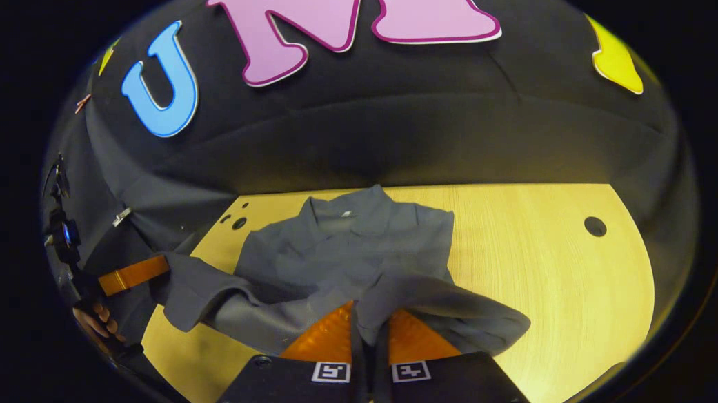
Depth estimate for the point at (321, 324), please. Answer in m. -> 0.101 m
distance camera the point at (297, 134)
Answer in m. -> 0.391 m
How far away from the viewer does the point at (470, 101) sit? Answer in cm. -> 26.0 cm
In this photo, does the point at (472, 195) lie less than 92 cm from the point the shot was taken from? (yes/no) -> yes
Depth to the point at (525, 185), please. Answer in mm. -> 371 mm
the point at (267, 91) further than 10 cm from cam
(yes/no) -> yes
